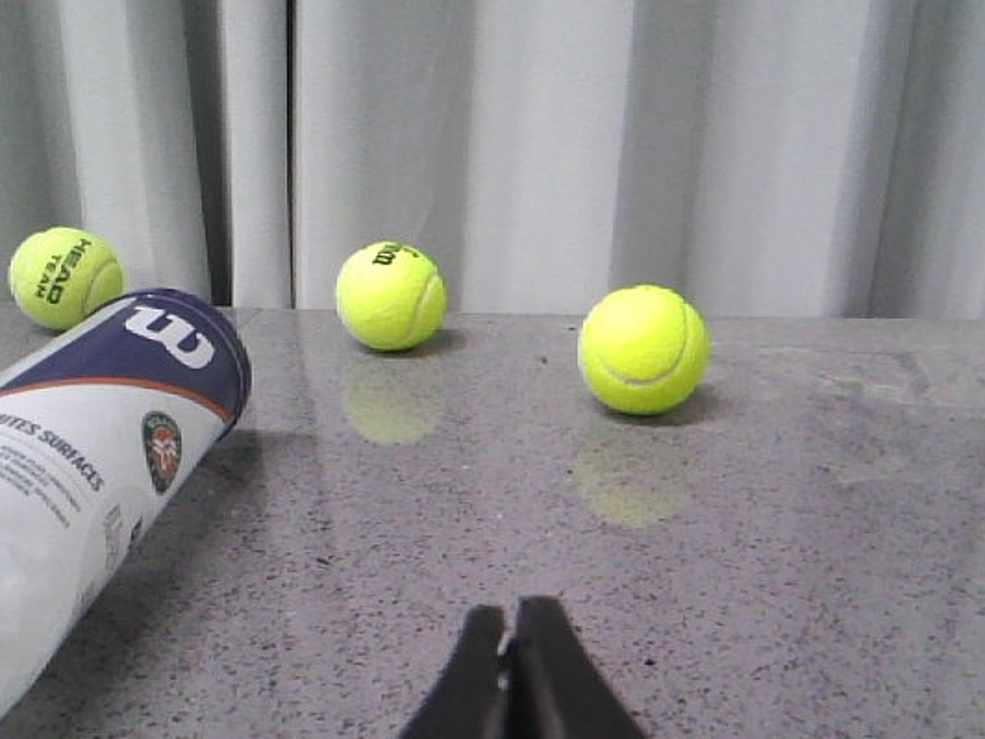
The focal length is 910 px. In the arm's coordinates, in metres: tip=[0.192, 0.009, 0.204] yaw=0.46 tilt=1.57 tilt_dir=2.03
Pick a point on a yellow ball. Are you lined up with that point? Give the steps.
Yellow ball: pixel (643, 339)
Where the gripper would land if it went straight down: below the picture
Offset right in the picture ≈ 0.055 m
Offset up in the picture ≈ 0.330 m
Picture right, in the arm's axes = (cos(yaw), sin(yaw)) = (cos(0.46), sin(0.46)) = (0.896, 0.444)
Picture up, in the arm's axes = (-sin(yaw), cos(yaw)) = (-0.444, 0.896)
Move = offset right × picture right + offset up × picture up = 0.055 × (0.896, 0.444) + 0.330 × (-0.444, 0.896) = (-0.097, 0.320) m
Goal = tip + move = (0.192, 0.009) + (-0.097, 0.320) = (0.095, 0.329) m
Distance to move = √((-0.097)² + 0.320²) = 0.334 m
Lined up (within 0.02 m)? 0.334 ≥ 0.02, so no
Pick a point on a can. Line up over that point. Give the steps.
Can: pixel (60, 460)
Where the gripper would land if it went straight down: below the picture
Offset right in the picture ≈ -0.138 m
Offset up in the picture ≈ 0.148 m
Picture right, in the arm's axes = (cos(yaw), sin(yaw)) = (cos(0.46), sin(0.46)) = (0.896, 0.444)
Picture up, in the arm's axes = (-sin(yaw), cos(yaw)) = (-0.444, 0.896)
Move = offset right × picture right + offset up × picture up = -0.138 × (0.896, 0.444) + 0.148 × (-0.444, 0.896) = (-0.189, 0.071) m
Goal = tip + move = (0.192, 0.009) + (-0.189, 0.071) = (0.003, 0.080) m
Distance to move = √((-0.189)² + 0.071²) = 0.202 m
Already lined up (within 0.02 m)? 0.202 ≥ 0.02, so no
